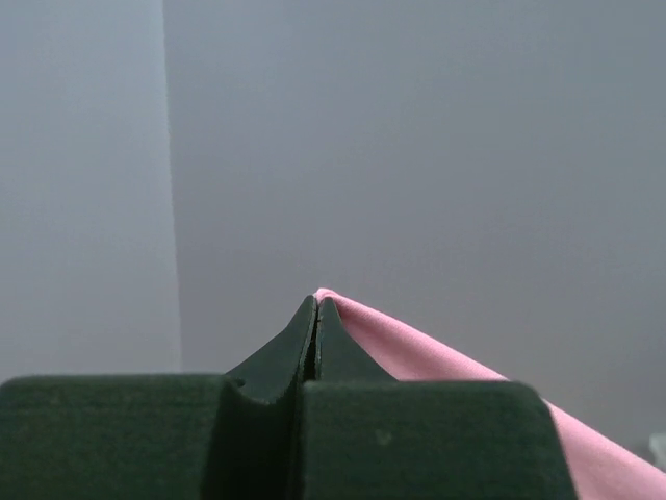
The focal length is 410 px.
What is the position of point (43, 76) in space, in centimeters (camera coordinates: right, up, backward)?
(-27.8, 17.0, -38.3)

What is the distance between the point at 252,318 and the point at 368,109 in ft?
1.41

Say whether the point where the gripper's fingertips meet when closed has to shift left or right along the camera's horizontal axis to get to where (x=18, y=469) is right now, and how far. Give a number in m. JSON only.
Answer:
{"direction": "left", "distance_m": 0.017}

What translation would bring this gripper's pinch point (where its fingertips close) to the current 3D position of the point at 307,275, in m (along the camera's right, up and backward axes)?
(-0.045, -0.018, -0.593)

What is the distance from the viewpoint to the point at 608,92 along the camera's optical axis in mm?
618

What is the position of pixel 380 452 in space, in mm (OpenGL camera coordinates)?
(3, -15, -30)

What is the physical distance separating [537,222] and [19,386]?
2.490 feet

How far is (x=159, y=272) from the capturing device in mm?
668

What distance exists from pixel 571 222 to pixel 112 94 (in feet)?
2.36

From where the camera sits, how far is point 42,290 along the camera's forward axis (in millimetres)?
394

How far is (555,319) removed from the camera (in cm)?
75.3

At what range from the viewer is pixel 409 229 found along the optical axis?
2.316 feet

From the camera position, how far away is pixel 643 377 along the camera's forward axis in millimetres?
788

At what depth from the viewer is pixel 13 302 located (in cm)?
36.0

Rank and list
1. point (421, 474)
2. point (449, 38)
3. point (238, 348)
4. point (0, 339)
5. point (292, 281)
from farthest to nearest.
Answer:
point (238, 348)
point (292, 281)
point (449, 38)
point (0, 339)
point (421, 474)

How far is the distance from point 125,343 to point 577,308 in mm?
764

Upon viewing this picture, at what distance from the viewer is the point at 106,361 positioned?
0.53 metres

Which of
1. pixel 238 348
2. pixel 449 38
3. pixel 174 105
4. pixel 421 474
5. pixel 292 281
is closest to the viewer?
pixel 421 474

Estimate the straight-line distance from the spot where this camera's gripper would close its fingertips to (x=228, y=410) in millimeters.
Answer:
110

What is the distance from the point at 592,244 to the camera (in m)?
0.70

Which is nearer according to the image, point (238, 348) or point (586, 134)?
point (586, 134)

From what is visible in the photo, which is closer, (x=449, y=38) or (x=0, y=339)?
(x=0, y=339)

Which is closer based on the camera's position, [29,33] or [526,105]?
[29,33]

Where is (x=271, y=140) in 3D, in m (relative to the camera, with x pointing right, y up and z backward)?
(-0.105, 0.187, -0.662)

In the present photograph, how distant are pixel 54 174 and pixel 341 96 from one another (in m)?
0.41

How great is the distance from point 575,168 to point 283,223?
0.49 m

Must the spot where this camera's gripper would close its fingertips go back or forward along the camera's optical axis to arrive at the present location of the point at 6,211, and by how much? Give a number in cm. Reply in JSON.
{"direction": "forward", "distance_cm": 20.7}
